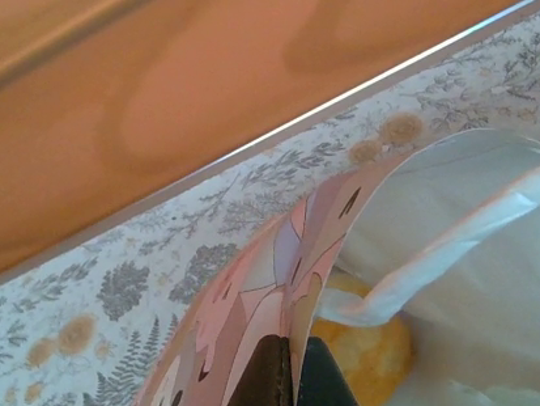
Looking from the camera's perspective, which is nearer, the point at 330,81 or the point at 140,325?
the point at 140,325

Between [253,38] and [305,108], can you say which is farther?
[305,108]

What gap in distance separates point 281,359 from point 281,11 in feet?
1.473

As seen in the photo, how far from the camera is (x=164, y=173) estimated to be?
57.7 centimetres

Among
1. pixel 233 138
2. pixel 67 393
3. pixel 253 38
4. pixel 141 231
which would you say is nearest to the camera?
pixel 67 393

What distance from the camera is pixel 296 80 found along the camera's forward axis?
0.535 meters

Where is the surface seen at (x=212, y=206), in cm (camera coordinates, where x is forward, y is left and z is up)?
(50.8, 5.7, -0.3)

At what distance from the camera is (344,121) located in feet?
1.651

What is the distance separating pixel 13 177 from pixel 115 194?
4.15 inches

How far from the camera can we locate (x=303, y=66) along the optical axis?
525 mm

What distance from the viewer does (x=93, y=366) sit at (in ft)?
1.481

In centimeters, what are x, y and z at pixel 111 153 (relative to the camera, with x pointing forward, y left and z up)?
(54.4, 16.8, 5.2)

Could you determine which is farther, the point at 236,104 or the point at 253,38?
the point at 236,104

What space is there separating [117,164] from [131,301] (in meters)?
0.158

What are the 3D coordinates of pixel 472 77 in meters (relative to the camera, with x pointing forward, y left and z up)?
(0.467, -0.189, 0.117)

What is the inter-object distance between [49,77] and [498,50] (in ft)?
1.390

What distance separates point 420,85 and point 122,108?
0.969 feet

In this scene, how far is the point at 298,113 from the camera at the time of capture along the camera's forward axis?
0.562 m

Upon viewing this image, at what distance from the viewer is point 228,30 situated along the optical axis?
48.1 cm

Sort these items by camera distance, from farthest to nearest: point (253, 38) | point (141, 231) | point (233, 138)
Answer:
1. point (233, 138)
2. point (141, 231)
3. point (253, 38)

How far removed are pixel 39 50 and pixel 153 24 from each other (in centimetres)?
10.3

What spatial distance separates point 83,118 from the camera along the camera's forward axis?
508mm

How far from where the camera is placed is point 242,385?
7.4 centimetres
